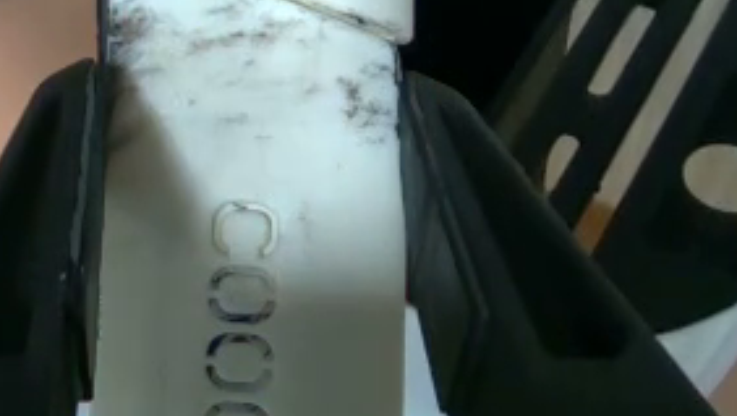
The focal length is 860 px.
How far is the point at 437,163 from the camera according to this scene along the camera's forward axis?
0.371 feet

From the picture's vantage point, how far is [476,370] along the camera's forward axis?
0.096 m

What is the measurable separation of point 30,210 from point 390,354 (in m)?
0.052

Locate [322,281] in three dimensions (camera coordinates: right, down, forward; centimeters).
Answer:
(-0.7, 1.0, 12.0)

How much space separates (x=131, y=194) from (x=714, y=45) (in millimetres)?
185

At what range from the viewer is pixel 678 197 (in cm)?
22.9

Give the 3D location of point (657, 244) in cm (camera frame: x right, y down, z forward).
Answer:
(6.6, 0.8, 22.3)

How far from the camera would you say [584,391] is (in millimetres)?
87

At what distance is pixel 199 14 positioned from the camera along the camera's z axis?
0.400 ft

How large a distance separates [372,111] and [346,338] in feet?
0.105

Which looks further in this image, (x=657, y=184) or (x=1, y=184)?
(x=657, y=184)

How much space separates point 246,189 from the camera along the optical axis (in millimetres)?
120

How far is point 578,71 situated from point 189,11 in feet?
0.501

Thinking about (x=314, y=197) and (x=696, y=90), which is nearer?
(x=314, y=197)

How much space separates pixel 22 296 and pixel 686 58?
207 mm

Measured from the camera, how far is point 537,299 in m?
0.102

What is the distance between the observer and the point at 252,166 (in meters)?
0.121

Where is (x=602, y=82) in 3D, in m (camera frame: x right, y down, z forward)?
(0.062, -0.035, 0.248)

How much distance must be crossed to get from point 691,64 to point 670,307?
0.070 m

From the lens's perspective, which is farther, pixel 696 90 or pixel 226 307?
pixel 696 90

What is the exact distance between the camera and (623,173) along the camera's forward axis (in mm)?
234
